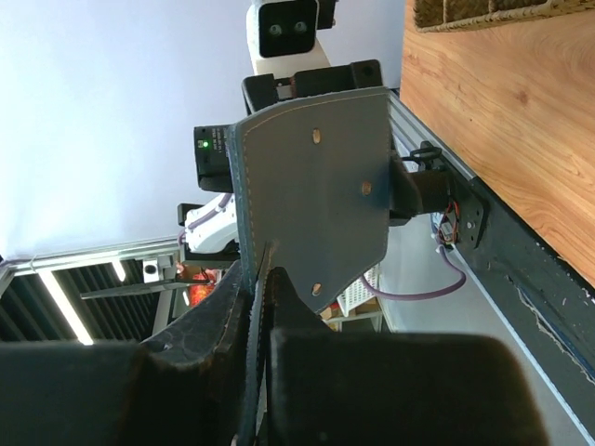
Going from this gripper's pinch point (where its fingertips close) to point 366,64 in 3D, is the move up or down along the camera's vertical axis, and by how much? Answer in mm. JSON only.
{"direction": "up", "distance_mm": 127}

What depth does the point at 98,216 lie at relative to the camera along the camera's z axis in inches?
34.96

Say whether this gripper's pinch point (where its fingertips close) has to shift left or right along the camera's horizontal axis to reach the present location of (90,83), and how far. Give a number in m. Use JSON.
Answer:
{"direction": "left", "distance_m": 0.373}

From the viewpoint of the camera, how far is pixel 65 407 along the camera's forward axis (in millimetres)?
30

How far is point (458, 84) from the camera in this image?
52.4 centimetres

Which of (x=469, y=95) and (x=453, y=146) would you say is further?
(x=453, y=146)

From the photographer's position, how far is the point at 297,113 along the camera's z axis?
0.149 m

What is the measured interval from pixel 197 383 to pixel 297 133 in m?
0.117

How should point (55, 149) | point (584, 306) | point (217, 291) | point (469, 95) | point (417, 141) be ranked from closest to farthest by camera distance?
point (217, 291)
point (584, 306)
point (469, 95)
point (417, 141)
point (55, 149)

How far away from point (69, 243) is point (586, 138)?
0.986 metres

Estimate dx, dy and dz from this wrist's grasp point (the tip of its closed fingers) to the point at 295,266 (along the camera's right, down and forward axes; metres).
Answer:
(0.013, 0.000, 0.007)

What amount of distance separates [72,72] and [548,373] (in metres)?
0.846

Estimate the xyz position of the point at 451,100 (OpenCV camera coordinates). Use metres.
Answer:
(0.208, -0.166, 0.550)

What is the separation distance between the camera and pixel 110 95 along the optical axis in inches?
28.98

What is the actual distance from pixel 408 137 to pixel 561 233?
1.259ft

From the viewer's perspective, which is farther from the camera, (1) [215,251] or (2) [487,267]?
(1) [215,251]

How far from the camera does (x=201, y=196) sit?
0.893 m

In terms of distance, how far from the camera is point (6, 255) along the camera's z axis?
919mm

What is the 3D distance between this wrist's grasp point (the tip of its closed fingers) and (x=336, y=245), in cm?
5.1

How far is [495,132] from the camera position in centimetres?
45.9

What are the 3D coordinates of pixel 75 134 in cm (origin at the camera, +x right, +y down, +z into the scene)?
(-44.5, -17.8, 77.3)

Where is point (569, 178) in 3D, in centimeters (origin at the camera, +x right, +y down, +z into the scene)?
(23.7, -3.9, 35.7)

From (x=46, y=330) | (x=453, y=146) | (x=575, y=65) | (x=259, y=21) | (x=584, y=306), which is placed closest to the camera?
(x=259, y=21)

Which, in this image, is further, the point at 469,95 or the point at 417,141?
the point at 417,141

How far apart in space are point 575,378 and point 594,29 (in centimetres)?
30.2

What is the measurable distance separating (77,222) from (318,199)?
88.8 cm

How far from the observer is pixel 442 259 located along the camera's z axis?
651mm
